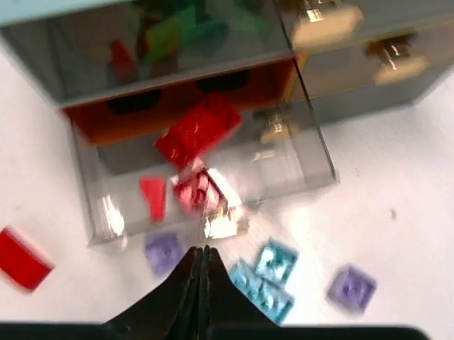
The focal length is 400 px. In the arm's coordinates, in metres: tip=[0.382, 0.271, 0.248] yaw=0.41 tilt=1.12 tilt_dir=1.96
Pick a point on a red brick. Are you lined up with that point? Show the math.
Red brick: at (16, 257)
Spot straight below the gripper: (203, 286)
Error right in the image ≈ -0.173 m
Error up in the image ≈ 0.022 m
Image right, in the arm's axes = (cos(yaw), sin(yaw)) = (cos(0.41), sin(0.41)) = (0.917, 0.399)
Image up, in the arm's axes = (-sin(yaw), cos(yaw)) = (-0.399, 0.917)
Move = error right · image right + error up · image up = -0.173 · (0.917, 0.399) + 0.022 · (-0.399, 0.917) = (-0.167, -0.049) m
Target = tip + move = (0.382, 0.271) + (-0.167, -0.049) = (0.215, 0.222) m
Distance to move = √((-0.167)² + (-0.049)²) = 0.174 m
Lined up (within 0.02 m)? 0.174 ≥ 0.02, so no
